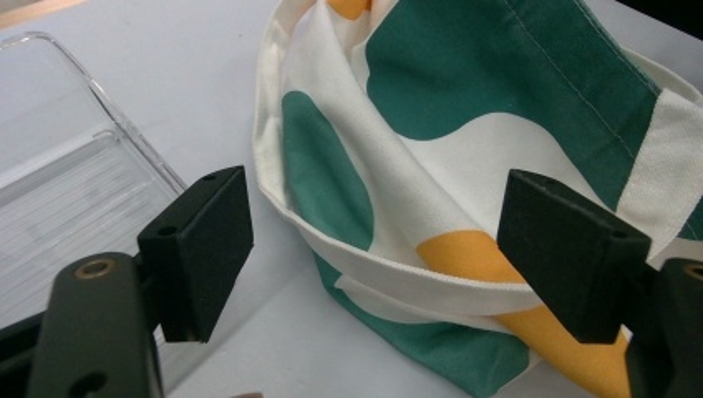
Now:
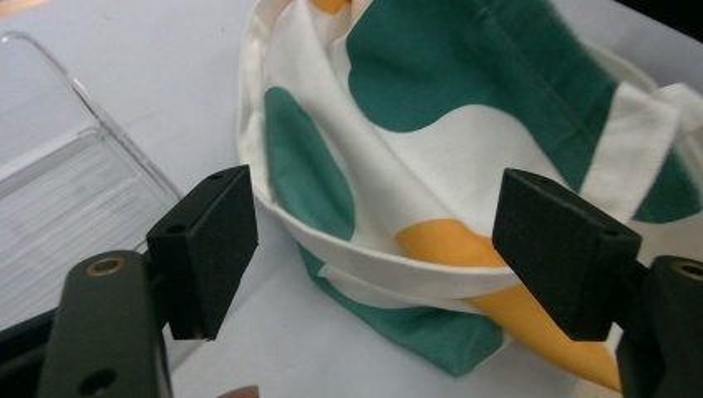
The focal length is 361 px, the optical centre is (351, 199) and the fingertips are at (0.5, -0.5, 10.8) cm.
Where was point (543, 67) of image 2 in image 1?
[574, 73]
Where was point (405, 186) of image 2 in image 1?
[427, 195]
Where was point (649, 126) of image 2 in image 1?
[696, 136]
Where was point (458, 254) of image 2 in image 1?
[484, 268]
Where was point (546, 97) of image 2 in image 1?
[578, 104]
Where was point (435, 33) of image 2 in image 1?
[462, 39]
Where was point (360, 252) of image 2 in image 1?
[377, 263]
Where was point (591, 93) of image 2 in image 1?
[628, 100]
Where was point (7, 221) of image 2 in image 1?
[20, 221]
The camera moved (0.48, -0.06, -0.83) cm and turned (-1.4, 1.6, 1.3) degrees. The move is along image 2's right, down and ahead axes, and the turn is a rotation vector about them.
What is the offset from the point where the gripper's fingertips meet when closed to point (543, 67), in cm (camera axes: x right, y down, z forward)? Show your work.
Same point in image 1: (574, 73)
Lens distortion: small, but the point shifts too little to triangulate reliably
Depth by eye ~ 18.5 cm
Right of the camera = (x - centre x) * depth / focal length = (543 - 351) * 18.5 / 361 = 9.8 cm
Down from the camera = (y - centre y) * depth / focal length = (67 - 199) * 18.5 / 361 = -6.8 cm
Offset = (right, down, depth) - fingertips = (9.8, -6.8, 18.5) - (0.5, -0.5, 10.8) = (9.3, -6.3, 7.7) cm
Between the fingers? no
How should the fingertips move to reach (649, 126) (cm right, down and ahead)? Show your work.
Same point in image 1: (696, 136)
Lens distortion: small
With the camera's turn undone = (696, 136) rotated by (1.4, -1.6, -1.3) degrees = (677, 121)
Parallax in x = 677 - 649 = 28 px
Pixels from centre = 677 - 351 = 326 px
Depth = (focal length * move right - pixels from centre * move ahead) / parallax = (361 * 0.48 - 326 * (-0.83)) / 28 = (173.28 - (-270.58)) / 28 = 443.86 / 28 = 15.9 cm
Right of the camera ~ 13.3 cm
Down from the camera ~ -3.2 cm
Offset = (right, down, depth) - fingertips = (13.3, -3.2, 15.9) - (0.5, -0.5, 10.8) = (12.8, -2.7, 5.1) cm
Between the fingers? no
